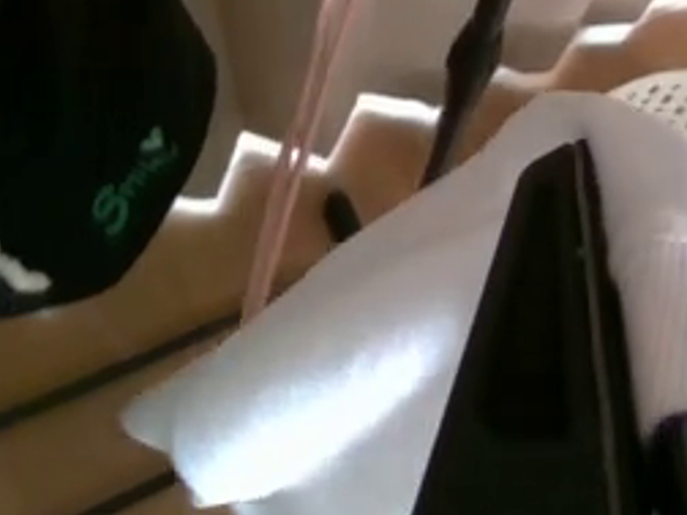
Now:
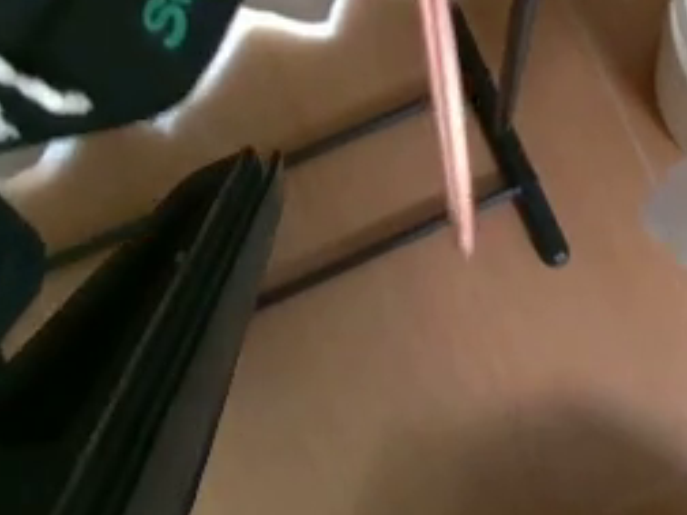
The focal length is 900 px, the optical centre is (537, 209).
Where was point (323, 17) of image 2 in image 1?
[212, 194]
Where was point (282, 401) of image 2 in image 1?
out of view
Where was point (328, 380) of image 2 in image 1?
out of view
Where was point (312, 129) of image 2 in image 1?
[199, 308]
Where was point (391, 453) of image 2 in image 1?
out of view
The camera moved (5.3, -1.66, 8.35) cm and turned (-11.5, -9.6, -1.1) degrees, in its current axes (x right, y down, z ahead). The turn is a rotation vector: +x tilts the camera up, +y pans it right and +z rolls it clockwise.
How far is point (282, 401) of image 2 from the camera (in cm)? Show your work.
Match in image 1: out of view, so can't triangulate
Estimated depth ≈ 121.7 cm
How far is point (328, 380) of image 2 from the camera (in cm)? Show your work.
Match in image 1: out of view, so can't triangulate
Estimated depth ≈ 122.7 cm
